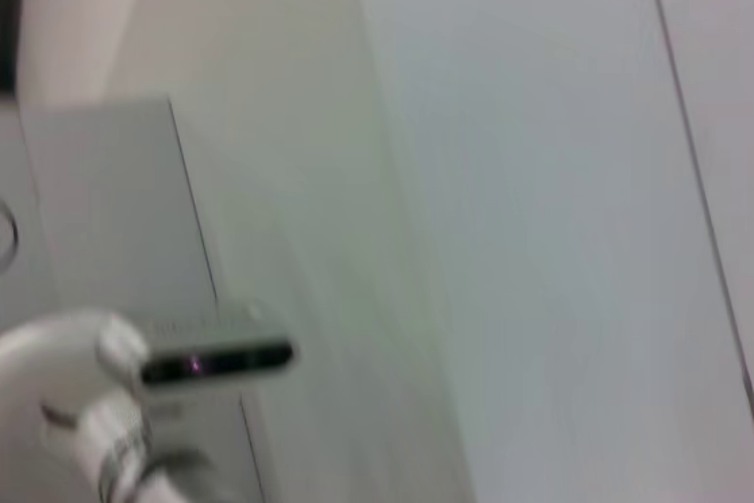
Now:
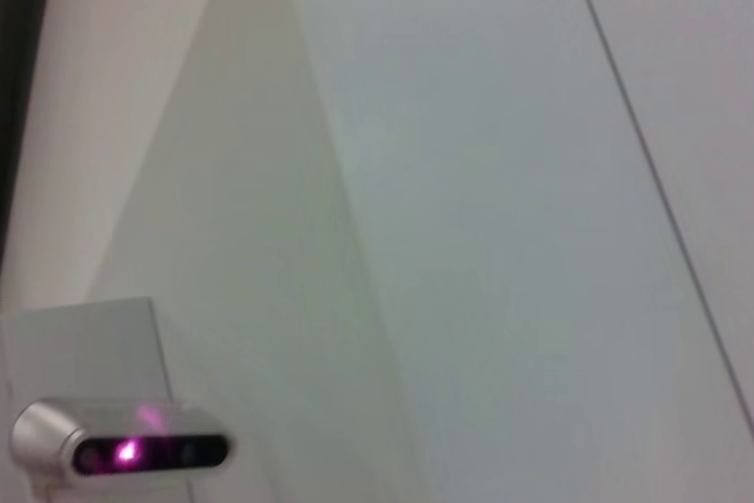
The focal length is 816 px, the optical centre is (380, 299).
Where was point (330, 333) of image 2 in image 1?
[343, 155]
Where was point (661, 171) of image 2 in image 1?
[668, 25]
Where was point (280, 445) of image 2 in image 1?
[297, 257]
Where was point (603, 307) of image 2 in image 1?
[601, 158]
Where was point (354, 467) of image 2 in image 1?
[365, 283]
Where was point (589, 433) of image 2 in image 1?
[578, 274]
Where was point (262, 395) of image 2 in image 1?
[280, 208]
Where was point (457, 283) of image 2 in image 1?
[465, 120]
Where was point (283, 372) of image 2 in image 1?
[298, 188]
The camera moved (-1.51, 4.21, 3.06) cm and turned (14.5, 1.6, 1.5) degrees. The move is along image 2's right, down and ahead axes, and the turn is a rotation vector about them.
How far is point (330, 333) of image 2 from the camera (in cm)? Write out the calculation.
In image 1: (343, 155)
Lens distortion: small
Corrected for the turn = (343, 155) rotated by (-14.5, -1.6, -1.5) degrees = (320, 364)
Parallax in y = 364 - 333 = 31 px
Pixels from centre = 364 - 299 = 65 px
Depth = (focal length * move down - pixels from centre * move ahead) / parallax = (816 * 4.21 - 65 * 3.06) / 31 = (3435.36 - 198.9) / 31 = 3236.46 / 31 = 104.4 cm
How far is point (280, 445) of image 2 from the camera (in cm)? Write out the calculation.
In image 1: (297, 257)
Lens distortion: small
Corrected for the turn = (297, 257) rotated by (-14.5, -1.6, -1.5) degrees = (274, 469)
Parallax in y = 469 - 445 = 24 px
Pixels from centre = 469 - 299 = 170 px
Depth = (focal length * move down - pixels from centre * move ahead) / parallax = (816 * 4.21 - 170 * 3.06) / 24 = (3435.36 - 520.2) / 24 = 2915.16 / 24 = 121.5 cm
